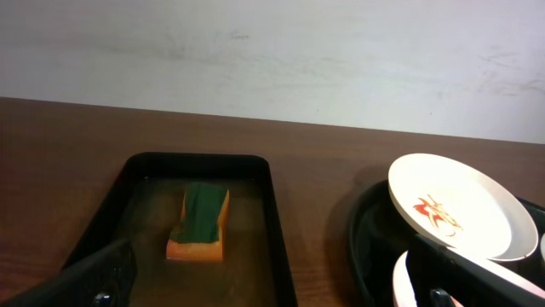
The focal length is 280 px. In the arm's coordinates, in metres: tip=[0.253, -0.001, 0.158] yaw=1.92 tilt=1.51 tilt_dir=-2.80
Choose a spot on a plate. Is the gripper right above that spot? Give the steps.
Plate: pixel (455, 205)
Spot straight below the gripper: below the picture
Error right in the picture: about 0.279 m
Error up in the picture: about 0.240 m
Picture right, in the arm's axes = (cos(yaw), sin(yaw)) = (cos(1.92), sin(1.92)) = (-0.342, 0.940)
Picture up, in the arm's axes = (-sin(yaw), cos(yaw)) = (-0.940, -0.342)
Move = error right * picture right + error up * picture up = 0.279 * (-0.342, 0.940) + 0.240 * (-0.940, -0.342) = (-0.321, 0.180) m
Target = tip + move = (0.253, -0.001) + (-0.321, 0.180) = (-0.068, 0.179) m
Distance to move = sqrt((-0.321)^2 + 0.180^2) = 0.368 m
Lined up (within 0.02 m)? 0.368 >= 0.02, so no
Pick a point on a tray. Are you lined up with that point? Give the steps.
Tray: pixel (247, 280)
Spot straight below the gripper: below the picture
Error right in the picture: about -0.005 m
Error up in the picture: about 0.107 m
Picture right, in the arm's axes = (cos(yaw), sin(yaw)) = (cos(1.92), sin(1.92)) = (-0.342, 0.940)
Picture up, in the arm's axes = (-sin(yaw), cos(yaw)) = (-0.940, -0.342)
Move = error right * picture right + error up * picture up = -0.005 * (-0.342, 0.940) + 0.107 * (-0.940, -0.342) = (-0.099, -0.041) m
Target = tip + move = (0.253, -0.001) + (-0.099, -0.041) = (0.154, -0.042) m
Distance to move = sqrt((-0.099)^2 + (-0.041)^2) = 0.107 m
Lined up (within 0.02 m)? 0.107 >= 0.02, so no
